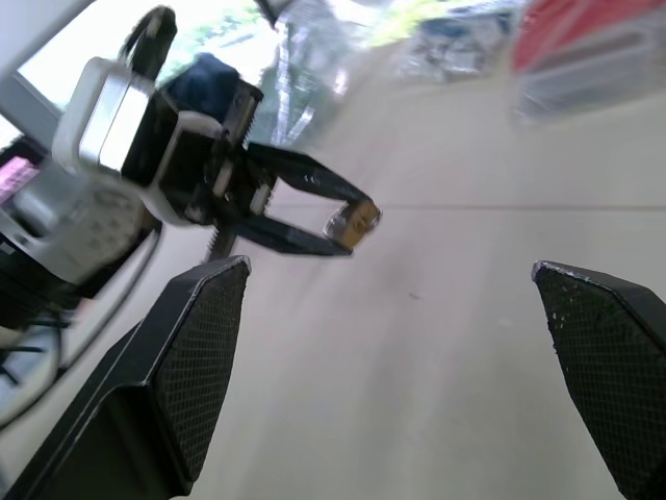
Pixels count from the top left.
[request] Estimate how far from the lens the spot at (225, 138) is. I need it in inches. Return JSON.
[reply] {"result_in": 8.3}
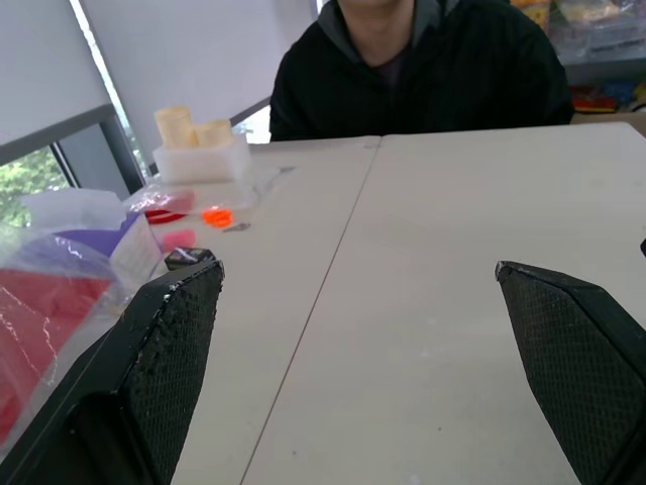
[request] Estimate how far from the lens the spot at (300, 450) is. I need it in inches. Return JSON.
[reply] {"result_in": 9.4}
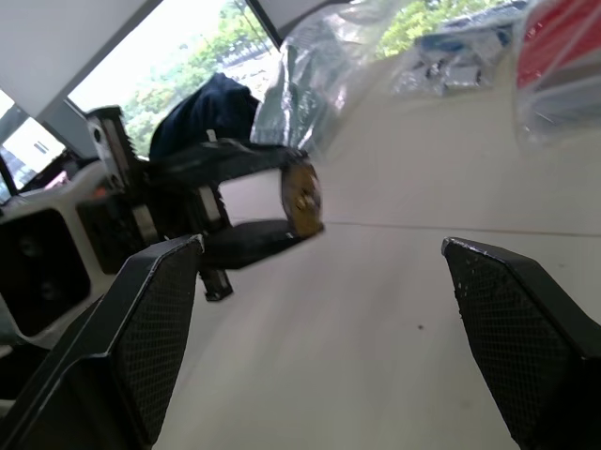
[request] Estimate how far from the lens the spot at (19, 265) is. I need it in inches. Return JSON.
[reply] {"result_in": 5.1}
